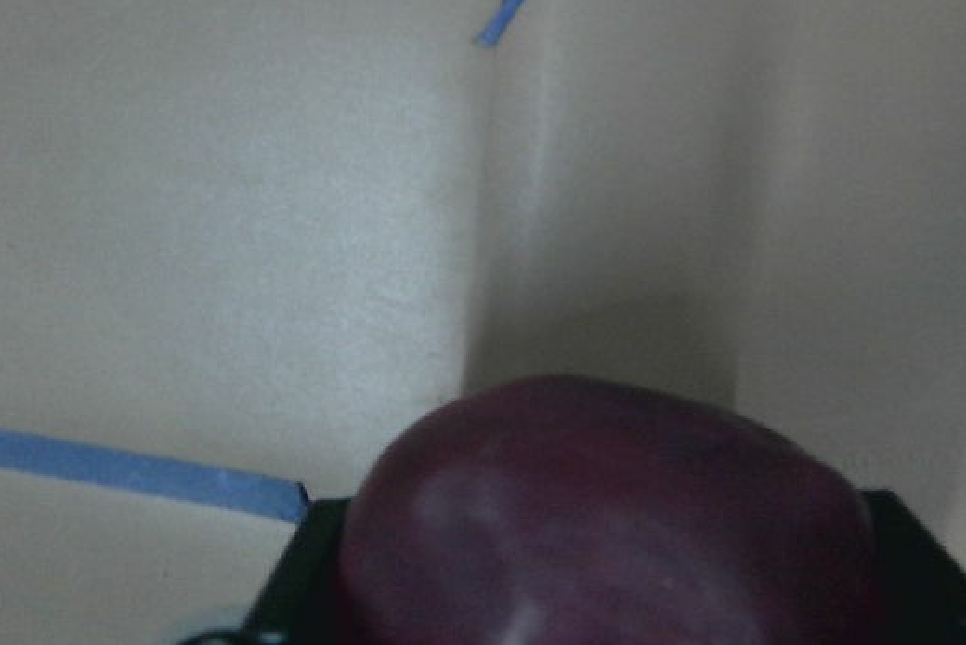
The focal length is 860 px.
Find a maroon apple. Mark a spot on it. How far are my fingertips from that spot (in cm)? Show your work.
Where the fingertips would meet: pixel (596, 517), depth ~ 16.0 cm
Maroon apple: pixel (552, 513), depth ~ 12.4 cm
Forward = object depth - fingertip depth = 12.4 - 16.0 = -3.6 cm
Right of the fingertips ~ -0.9 cm
Down from the fingertips ~ -1.4 cm
Total distance = sqrt(forward**2 + right**2 + down**2) = sqrt((-3.6)**2 + (-0.9)**2 + (-1.4)**2) = 4.0 cm
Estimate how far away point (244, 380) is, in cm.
18.0
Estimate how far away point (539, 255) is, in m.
0.16
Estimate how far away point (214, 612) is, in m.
0.19
